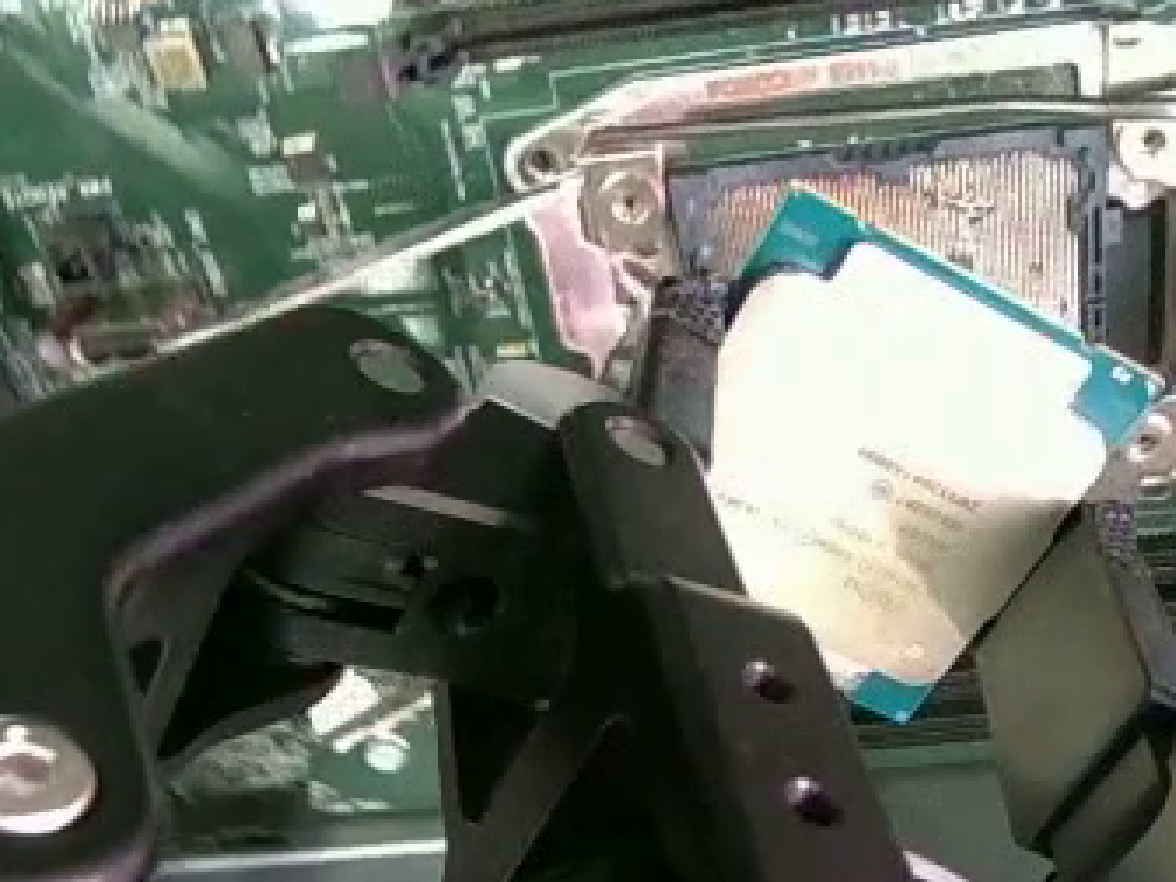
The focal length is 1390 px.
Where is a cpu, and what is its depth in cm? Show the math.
Pixel: (922, 435)
Opposite edges: (716, 377), (1039, 559)
Size in pixels = √((1039 - 716)² + (559 - 377)²) = 371 px
Real size ≈ 4.1 cm
Depth = focal length · real size / size in pixels = 1390 · 4.1 / 371 = 15.4 cm
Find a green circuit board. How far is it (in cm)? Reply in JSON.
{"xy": [43, 50], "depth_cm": 18.2}
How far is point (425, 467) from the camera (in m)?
0.10
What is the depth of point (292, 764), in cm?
25.4
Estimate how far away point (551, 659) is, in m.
0.11
